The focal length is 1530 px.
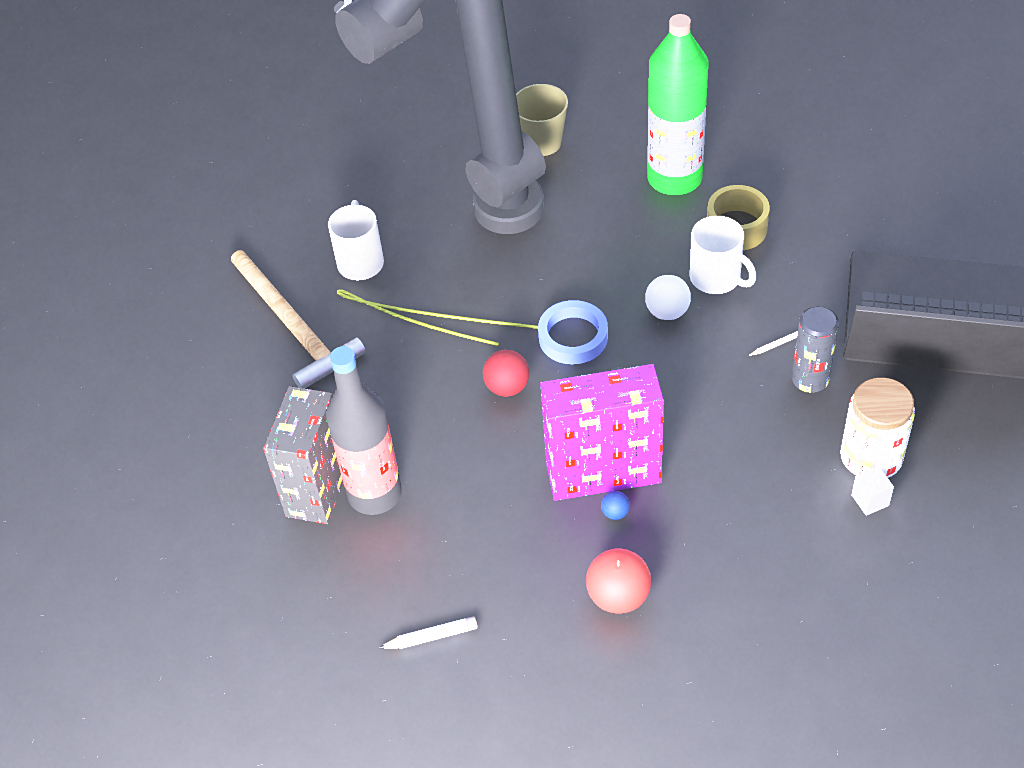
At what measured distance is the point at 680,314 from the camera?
224.3 centimetres

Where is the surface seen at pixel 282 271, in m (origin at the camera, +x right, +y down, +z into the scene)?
(-0.356, -0.175, 2.379)

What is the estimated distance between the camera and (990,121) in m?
2.487

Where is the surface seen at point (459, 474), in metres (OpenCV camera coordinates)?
(-0.073, 0.126, 2.127)

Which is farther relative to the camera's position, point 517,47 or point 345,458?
point 517,47

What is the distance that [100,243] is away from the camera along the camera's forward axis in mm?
2440

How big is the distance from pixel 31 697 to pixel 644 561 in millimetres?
808

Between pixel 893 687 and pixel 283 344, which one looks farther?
pixel 283 344

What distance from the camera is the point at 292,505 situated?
6.794ft

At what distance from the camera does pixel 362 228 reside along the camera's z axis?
236.7cm

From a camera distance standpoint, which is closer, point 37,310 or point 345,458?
point 345,458

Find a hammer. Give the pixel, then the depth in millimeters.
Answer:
[293,324], 2280 millimeters

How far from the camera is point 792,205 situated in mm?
2400

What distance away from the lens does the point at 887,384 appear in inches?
79.35

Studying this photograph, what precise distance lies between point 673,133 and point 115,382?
3.000 feet

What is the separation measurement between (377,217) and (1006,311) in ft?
3.180

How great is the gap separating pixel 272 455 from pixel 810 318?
74.6cm

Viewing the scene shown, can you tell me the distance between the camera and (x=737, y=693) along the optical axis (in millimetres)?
1901
